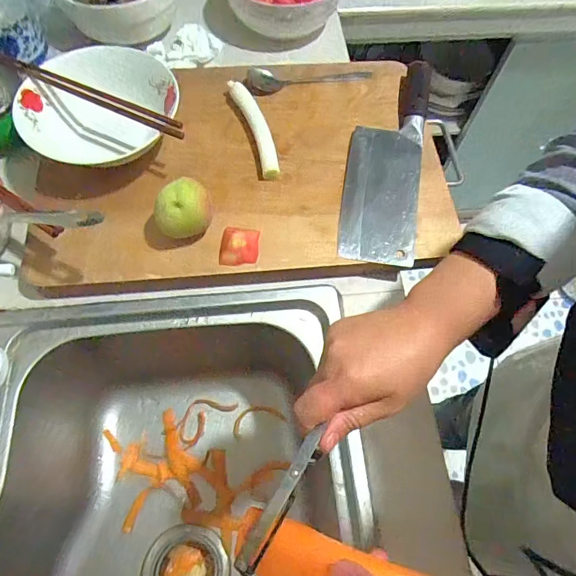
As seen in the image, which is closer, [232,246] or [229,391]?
[232,246]

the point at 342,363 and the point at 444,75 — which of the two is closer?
the point at 342,363

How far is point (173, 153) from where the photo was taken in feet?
1.691

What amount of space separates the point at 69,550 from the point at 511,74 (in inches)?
44.45

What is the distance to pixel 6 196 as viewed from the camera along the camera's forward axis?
1.438ft

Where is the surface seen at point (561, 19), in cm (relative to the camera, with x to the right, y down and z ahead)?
(47.0, -46.1, 73.2)

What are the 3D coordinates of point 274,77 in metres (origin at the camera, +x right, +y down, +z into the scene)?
(-0.018, -0.283, 0.572)

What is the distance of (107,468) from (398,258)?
1.520ft

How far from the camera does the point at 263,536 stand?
258 millimetres

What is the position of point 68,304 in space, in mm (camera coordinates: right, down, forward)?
(-239, 18, 464)

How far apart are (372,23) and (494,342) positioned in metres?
0.621

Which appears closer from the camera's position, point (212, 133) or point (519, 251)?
point (519, 251)

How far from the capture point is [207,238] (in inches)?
18.93

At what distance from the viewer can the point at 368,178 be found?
51.4 centimetres

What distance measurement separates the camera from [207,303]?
18.28 inches

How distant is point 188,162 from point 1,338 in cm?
28.2

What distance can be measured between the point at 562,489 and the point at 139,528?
488 millimetres

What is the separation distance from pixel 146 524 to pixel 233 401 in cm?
18.7

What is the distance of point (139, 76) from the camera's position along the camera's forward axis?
50.3 centimetres

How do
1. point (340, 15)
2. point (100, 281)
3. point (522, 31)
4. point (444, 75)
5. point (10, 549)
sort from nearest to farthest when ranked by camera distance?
1. point (100, 281)
2. point (10, 549)
3. point (340, 15)
4. point (522, 31)
5. point (444, 75)

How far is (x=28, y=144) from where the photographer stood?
1.491ft

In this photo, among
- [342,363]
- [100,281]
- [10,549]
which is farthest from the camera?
[10,549]

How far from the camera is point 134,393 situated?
0.594 m
